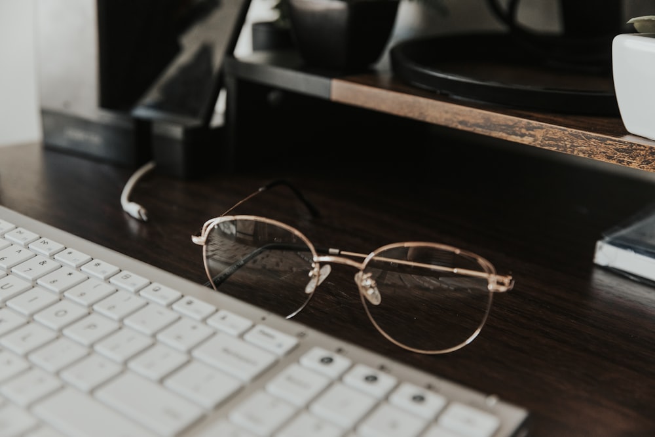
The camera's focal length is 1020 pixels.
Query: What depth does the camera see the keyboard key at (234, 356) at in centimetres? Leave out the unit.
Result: 34.9
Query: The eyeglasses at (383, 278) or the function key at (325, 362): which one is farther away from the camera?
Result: eyeglasses
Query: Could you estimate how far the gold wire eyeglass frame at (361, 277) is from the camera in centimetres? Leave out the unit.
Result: 40.9
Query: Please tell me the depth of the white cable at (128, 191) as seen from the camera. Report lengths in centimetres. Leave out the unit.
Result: 50.7
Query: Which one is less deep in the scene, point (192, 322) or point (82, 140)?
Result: point (192, 322)
